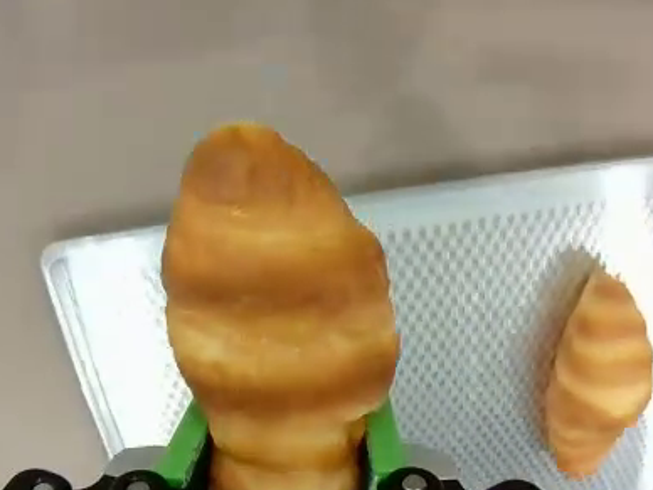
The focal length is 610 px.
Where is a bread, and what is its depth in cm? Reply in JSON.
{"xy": [281, 325], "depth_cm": 11.2}
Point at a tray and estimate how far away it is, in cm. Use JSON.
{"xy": [492, 255], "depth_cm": 31.7}
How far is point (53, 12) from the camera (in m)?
0.259
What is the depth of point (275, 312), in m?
0.112
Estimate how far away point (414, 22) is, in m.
0.271
